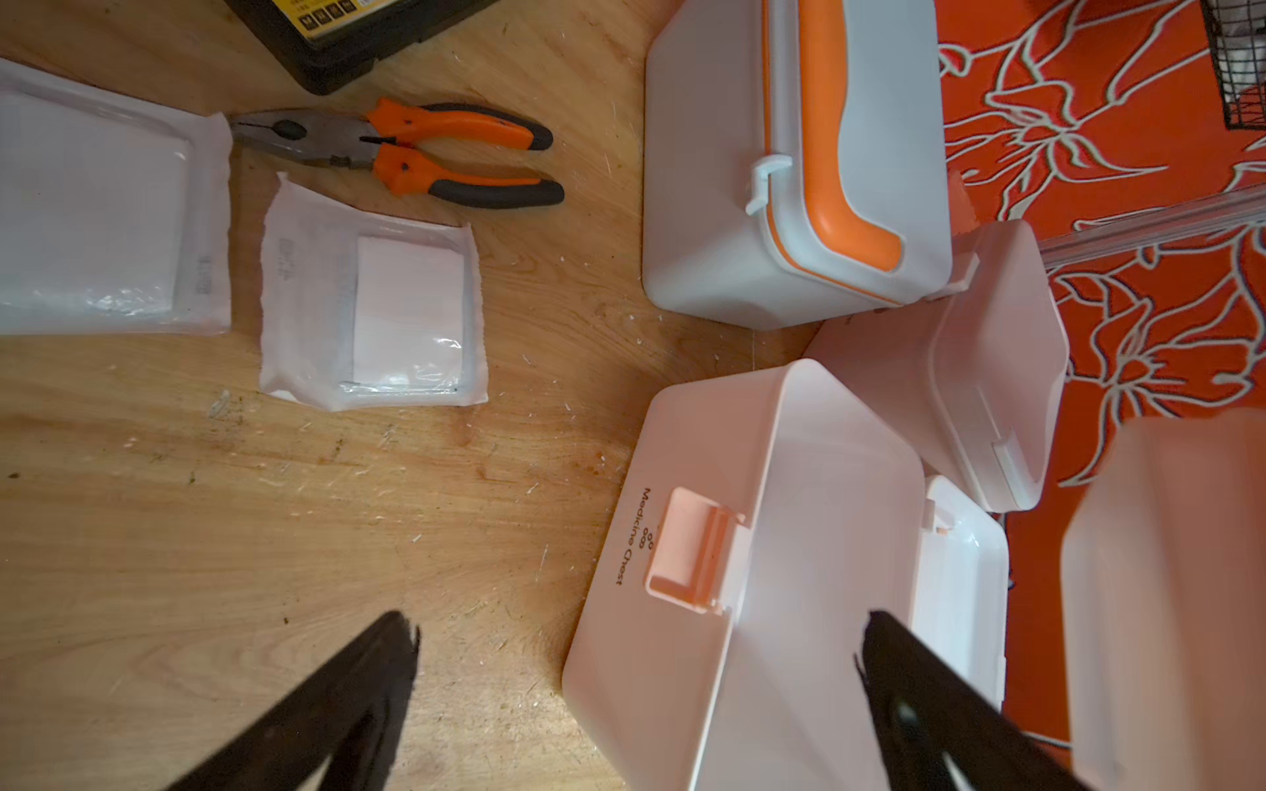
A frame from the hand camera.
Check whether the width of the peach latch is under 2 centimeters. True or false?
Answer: false
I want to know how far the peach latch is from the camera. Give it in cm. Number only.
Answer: 20.4
